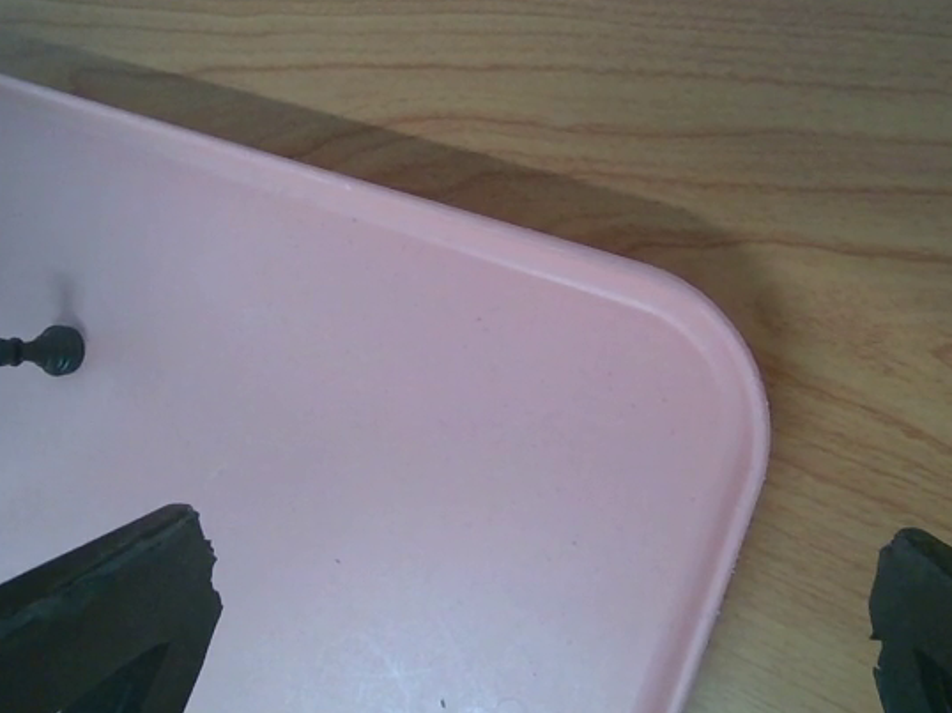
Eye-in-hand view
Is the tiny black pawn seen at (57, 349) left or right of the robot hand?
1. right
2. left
2
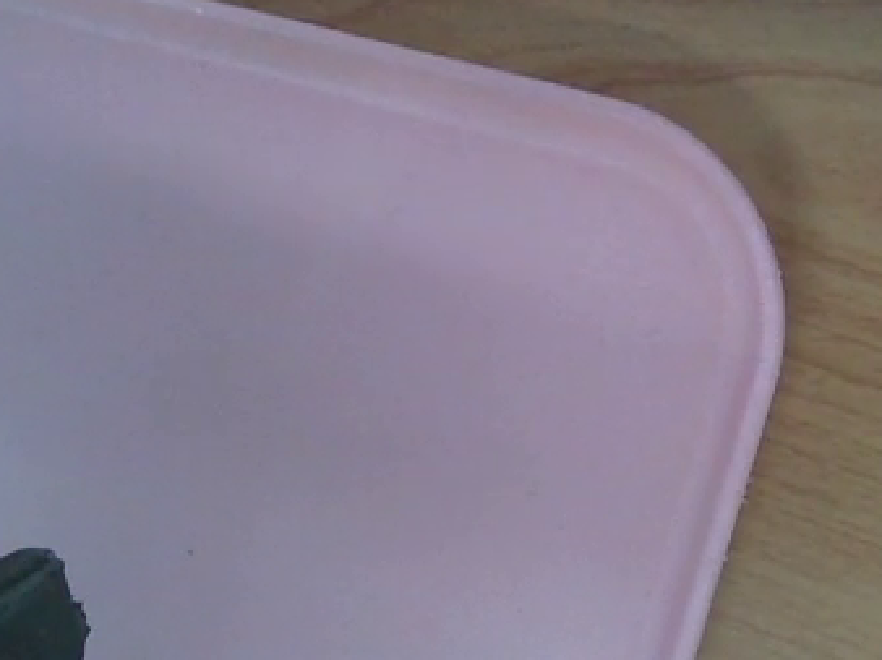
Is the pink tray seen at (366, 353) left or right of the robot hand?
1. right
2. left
2
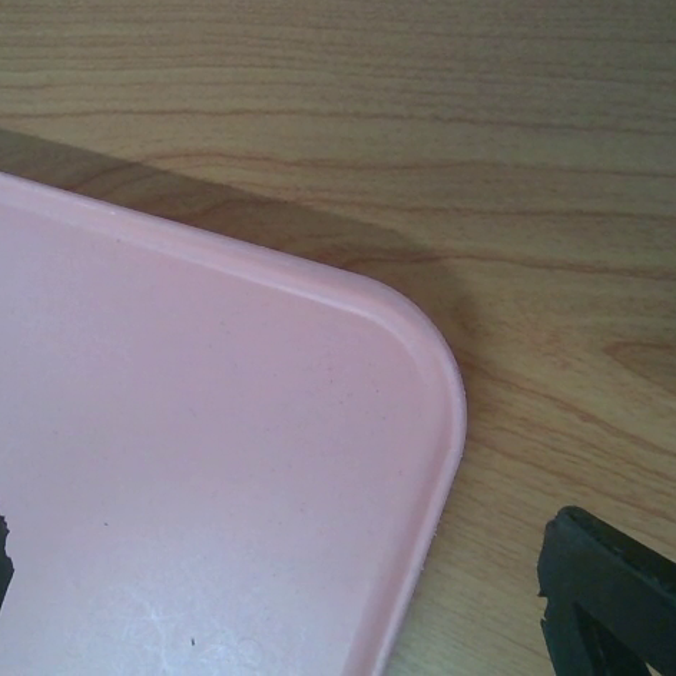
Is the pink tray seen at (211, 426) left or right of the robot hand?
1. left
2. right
1
